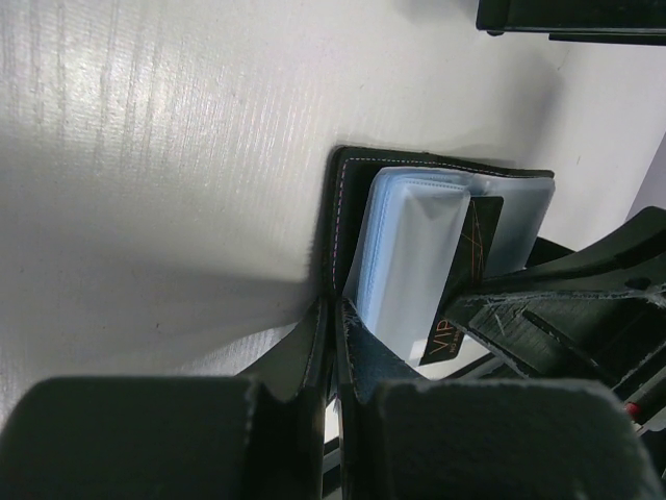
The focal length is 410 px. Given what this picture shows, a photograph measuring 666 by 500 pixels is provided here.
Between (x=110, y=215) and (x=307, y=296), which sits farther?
(x=307, y=296)

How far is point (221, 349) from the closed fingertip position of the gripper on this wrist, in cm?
4.4

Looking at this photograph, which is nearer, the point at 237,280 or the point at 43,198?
the point at 43,198

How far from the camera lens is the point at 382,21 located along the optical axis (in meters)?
0.12

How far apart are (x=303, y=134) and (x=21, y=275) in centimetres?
7.4

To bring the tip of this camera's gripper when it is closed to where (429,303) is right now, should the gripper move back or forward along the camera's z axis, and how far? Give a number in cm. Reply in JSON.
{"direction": "forward", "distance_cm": 3.1}

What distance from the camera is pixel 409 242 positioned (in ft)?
0.49

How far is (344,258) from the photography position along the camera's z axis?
0.462 ft

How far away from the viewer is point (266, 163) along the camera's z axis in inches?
4.30

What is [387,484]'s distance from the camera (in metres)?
0.03

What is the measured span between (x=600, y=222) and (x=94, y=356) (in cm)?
54.7

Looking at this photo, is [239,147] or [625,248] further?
[625,248]

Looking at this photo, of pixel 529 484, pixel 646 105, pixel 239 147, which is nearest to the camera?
pixel 529 484

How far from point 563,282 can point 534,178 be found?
6.1 centimetres

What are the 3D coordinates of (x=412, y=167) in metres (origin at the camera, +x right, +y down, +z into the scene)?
(0.027, -0.032, 0.144)

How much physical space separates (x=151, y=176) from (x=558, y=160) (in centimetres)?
28.1

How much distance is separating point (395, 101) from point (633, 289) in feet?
0.40

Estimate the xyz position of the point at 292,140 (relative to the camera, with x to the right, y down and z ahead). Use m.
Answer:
(-0.012, -0.032, 0.112)

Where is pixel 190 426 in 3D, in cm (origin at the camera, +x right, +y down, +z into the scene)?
(-1.1, 1.3, 3.1)

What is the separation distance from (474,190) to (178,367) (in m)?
0.13

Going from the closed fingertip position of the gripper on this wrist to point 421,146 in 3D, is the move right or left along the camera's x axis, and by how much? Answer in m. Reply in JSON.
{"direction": "right", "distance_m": 0.035}

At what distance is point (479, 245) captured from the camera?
0.629 ft

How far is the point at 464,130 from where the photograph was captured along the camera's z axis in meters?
0.18

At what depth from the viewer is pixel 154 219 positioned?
0.304ft

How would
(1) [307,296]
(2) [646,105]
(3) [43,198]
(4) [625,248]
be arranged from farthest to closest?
1. (2) [646,105]
2. (4) [625,248]
3. (1) [307,296]
4. (3) [43,198]

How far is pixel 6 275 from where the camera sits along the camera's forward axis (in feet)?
0.25

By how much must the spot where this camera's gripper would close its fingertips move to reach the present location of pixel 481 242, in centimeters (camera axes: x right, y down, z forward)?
(7.0, -2.4, 4.3)
